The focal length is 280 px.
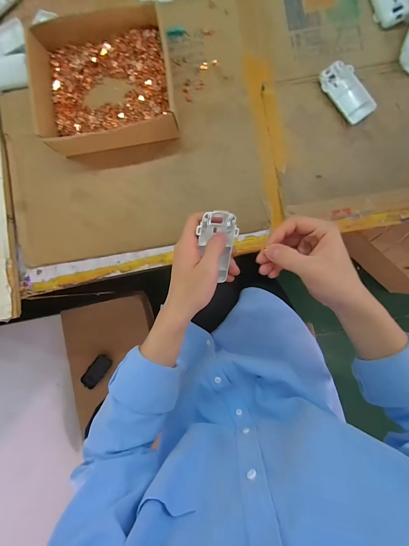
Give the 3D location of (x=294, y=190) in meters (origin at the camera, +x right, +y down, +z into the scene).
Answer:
(0.142, -0.131, 0.437)

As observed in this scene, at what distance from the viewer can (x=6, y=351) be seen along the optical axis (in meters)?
0.65

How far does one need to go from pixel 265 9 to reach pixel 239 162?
0.804 ft

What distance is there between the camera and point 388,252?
2.763ft

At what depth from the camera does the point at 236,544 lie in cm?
22.4

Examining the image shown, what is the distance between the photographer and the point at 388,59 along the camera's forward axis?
0.42m

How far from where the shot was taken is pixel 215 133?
0.46m

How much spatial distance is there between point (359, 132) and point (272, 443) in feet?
1.52

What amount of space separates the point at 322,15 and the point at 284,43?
70 millimetres

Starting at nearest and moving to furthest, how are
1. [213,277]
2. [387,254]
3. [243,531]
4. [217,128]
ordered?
1. [243,531]
2. [213,277]
3. [217,128]
4. [387,254]

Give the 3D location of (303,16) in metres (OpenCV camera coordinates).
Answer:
(0.156, -0.405, 0.435)

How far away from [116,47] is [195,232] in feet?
1.19

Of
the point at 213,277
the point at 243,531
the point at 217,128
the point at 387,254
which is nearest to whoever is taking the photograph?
the point at 243,531

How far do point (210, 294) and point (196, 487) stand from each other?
20.5cm

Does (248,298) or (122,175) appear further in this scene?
(248,298)

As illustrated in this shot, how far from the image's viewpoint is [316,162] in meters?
0.44

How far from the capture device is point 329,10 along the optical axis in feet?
1.42

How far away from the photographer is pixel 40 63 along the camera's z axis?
42.5cm

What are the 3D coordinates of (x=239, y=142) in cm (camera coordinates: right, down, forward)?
(5.6, -21.3, 45.0)

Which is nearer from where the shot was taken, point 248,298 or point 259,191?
point 259,191

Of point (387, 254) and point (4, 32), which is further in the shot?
point (387, 254)

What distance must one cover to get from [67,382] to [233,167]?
76.4 centimetres

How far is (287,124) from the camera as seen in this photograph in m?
0.44
